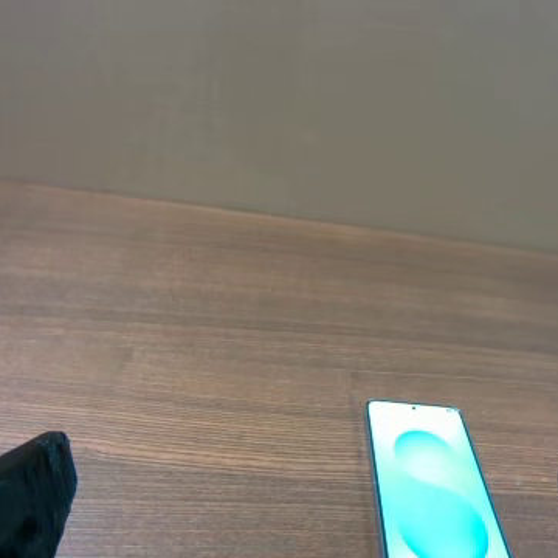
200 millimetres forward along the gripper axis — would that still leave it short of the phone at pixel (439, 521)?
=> no
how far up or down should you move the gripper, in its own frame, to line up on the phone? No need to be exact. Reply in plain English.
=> In the eye-in-hand camera, the up/down gap between the gripper's aim and the phone is 170 millimetres down.
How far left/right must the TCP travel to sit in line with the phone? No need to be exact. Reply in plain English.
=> The left/right displacement of the phone relative to the tool tip is 65 millimetres to the right.
